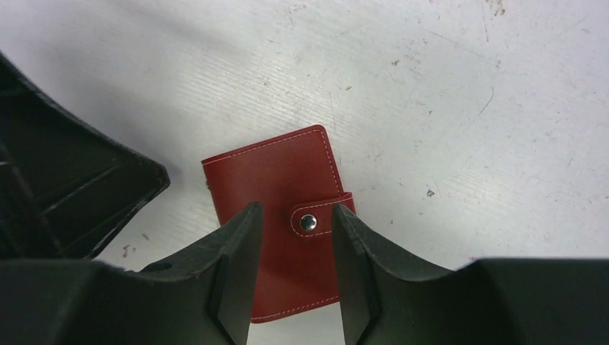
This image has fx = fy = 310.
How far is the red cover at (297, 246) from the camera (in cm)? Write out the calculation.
Real span: about 10.5 cm
Endpoints: (264, 141), (316, 307)
Span in pixels = sqrt((316 - 264)^2 + (307 - 141)^2) = 174 px
Depth = focal length * real span / span in pixels = 310 * 10.5 / 174 = 18.7 cm
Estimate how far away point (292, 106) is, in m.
0.197
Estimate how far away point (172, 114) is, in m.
0.196
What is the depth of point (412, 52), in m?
0.196
